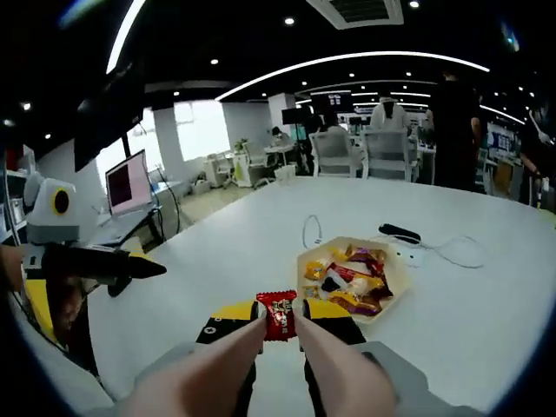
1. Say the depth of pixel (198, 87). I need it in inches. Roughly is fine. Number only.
129
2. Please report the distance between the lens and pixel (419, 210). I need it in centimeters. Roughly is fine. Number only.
48
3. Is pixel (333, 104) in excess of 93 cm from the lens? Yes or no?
yes
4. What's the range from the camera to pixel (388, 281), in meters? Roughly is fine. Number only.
0.27
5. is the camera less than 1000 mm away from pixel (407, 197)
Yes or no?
yes
